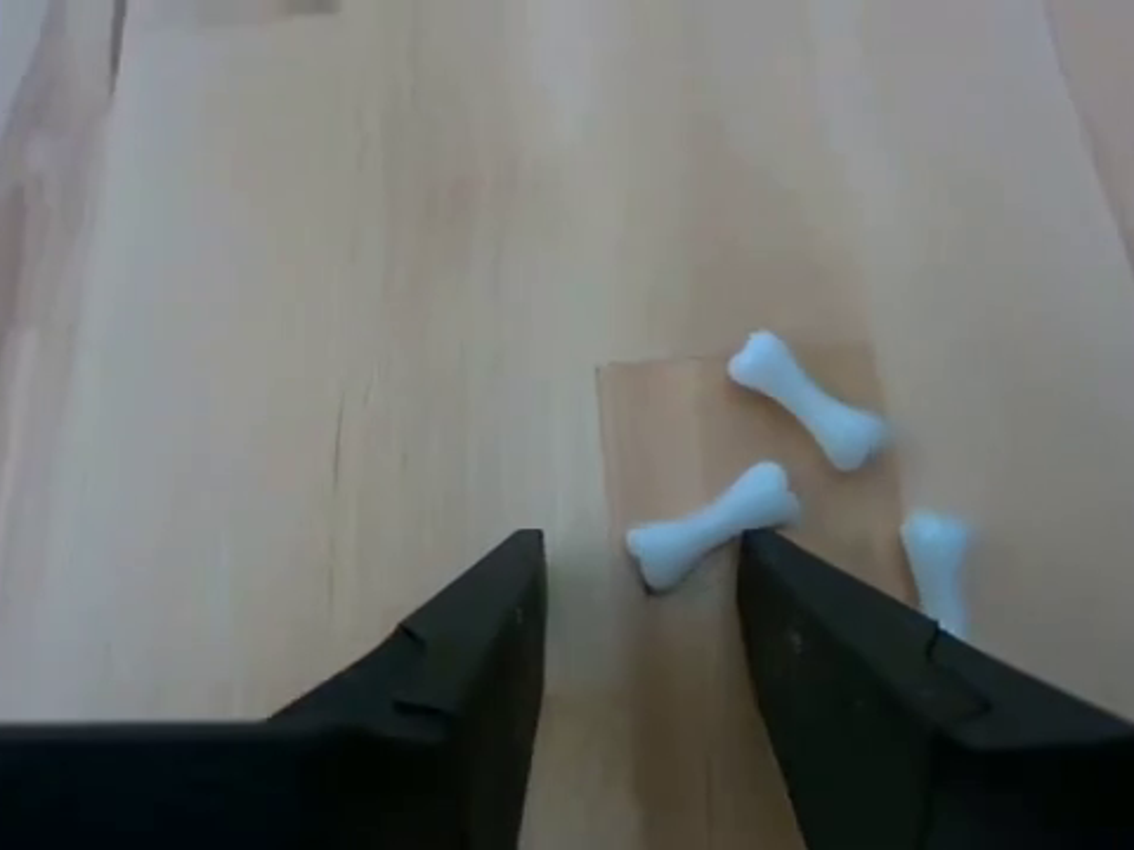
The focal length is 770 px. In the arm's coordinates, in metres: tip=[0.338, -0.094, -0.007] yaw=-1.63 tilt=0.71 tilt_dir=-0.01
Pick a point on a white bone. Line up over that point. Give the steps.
White bone: at (662, 560)
Going straight down, the gripper lands at: (646, 565)
Offset right in the image: about 0.002 m
Offset up in the image: about 0.001 m
Image right, in the arm's axes = (cos(yaw), sin(yaw)) = (cos(-1.63), sin(-1.63)) = (-0.059, -0.998)
Image up, in the arm's axes = (-sin(yaw), cos(yaw)) = (0.998, -0.059)
Move = offset right * image right + offset up * image up = 0.002 * (-0.059, -0.998) + 0.001 * (0.998, -0.059) = (0.001, -0.002) m
New position = tip + move = (0.338, -0.094) + (0.001, -0.002) = (0.339, -0.096) m
Distance to move = sqrt(0.001^2 + (-0.002)^2) = 0.002 m
Lined up to begin with (within 0.02 m)? 0.002 < 0.02, so yes
